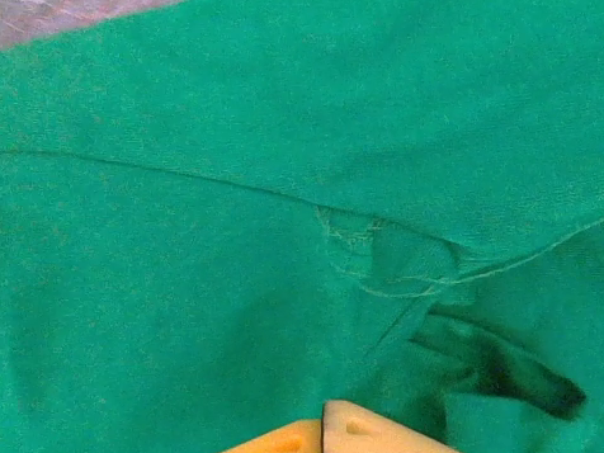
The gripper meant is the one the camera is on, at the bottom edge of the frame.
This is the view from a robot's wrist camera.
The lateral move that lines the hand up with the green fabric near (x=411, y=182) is 24 mm to the right.
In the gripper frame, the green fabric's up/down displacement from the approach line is 29 mm up.
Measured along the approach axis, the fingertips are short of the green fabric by 60 mm.
